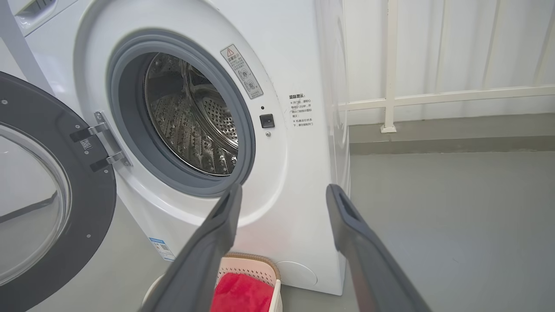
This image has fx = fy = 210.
The distance separating the surface at (x=213, y=70) and the white railing @ (x=390, y=77) is roughly 79.2 centimeters.
The camera is separated from the white railing @ (x=390, y=77) by 84.8 centimeters.
The surface at (x=473, y=15) has a depth from the camera of 73.0 centimeters.
